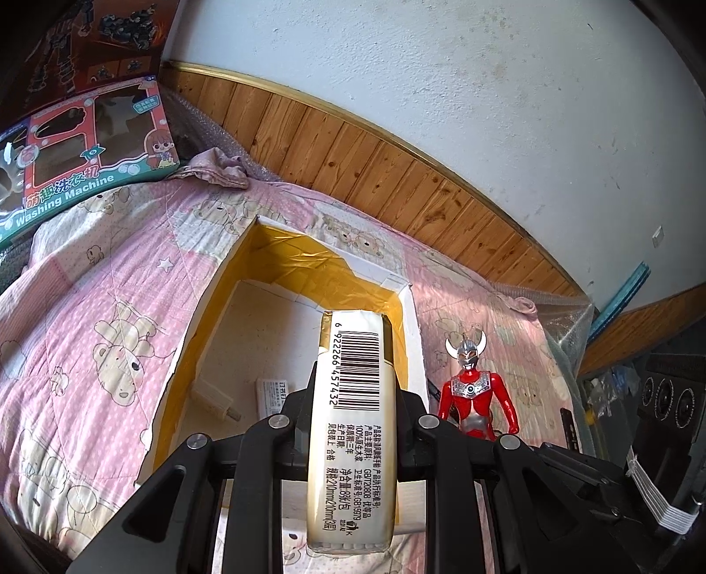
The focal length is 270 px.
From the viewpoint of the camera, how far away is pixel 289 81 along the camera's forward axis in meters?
0.443

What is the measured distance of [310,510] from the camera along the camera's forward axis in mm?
55

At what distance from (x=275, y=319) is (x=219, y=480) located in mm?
312

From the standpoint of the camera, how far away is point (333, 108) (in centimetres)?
49.0

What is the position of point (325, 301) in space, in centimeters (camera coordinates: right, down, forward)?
(-4.0, 0.3, 40.3)

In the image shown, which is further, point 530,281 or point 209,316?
point 530,281

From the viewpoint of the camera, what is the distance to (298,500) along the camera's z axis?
0.750 ft

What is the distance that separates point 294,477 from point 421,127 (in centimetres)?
65.4

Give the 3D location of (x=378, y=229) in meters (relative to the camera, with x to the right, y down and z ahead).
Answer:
(0.066, -0.179, 0.673)

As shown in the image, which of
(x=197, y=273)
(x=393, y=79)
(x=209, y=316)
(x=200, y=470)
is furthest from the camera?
(x=393, y=79)

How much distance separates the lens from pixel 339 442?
0.215ft

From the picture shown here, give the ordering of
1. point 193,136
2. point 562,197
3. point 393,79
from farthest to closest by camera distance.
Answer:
point 562,197 > point 193,136 > point 393,79

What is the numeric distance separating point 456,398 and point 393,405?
0.237 feet

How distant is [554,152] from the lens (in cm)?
49.3

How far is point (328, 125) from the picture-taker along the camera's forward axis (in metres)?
0.517

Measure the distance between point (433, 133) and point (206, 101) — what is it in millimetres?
551

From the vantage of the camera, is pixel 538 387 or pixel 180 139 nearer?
pixel 180 139

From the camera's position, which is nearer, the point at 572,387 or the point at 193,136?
the point at 193,136

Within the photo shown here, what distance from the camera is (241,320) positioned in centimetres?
34.0

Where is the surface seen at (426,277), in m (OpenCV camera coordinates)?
(0.184, -0.054, 0.657)

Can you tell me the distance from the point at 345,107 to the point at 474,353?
1.918ft

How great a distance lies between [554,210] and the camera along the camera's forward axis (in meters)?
0.616

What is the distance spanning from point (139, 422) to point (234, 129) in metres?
0.624
